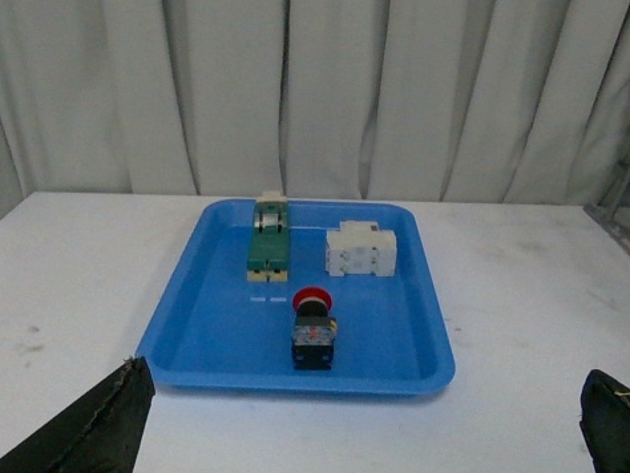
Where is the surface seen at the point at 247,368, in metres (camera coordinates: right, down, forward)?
(-0.061, 0.120, 0.475)

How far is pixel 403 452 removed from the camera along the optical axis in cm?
39.9

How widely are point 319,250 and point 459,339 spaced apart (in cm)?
21.3

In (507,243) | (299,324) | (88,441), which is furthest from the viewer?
(507,243)

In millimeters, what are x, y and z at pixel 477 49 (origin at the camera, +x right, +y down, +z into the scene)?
(201, -230, 661)

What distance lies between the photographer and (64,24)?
25.20 inches

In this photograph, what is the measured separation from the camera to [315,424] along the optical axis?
42.0 cm

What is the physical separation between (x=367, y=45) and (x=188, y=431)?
47.5 centimetres

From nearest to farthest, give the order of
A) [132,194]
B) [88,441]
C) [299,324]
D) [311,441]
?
[88,441]
[311,441]
[299,324]
[132,194]

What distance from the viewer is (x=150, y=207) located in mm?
751

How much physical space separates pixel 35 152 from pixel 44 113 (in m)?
0.066

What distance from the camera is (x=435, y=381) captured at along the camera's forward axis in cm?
43.3

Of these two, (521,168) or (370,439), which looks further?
(521,168)

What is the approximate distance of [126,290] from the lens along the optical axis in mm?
576

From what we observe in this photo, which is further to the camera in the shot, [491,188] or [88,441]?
[491,188]

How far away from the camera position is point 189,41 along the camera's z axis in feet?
2.129

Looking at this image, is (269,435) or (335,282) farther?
(335,282)

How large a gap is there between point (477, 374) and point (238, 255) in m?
0.309

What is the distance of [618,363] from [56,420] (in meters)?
0.529

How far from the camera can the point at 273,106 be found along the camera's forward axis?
2.285 ft

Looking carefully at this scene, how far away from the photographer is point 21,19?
636 mm

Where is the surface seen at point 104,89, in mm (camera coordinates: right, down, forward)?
(-272, -189, 686)

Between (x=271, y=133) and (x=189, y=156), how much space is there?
0.126 meters
